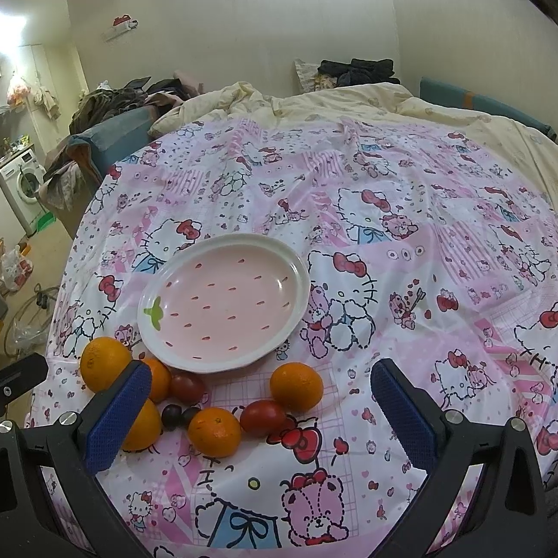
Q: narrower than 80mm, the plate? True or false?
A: False
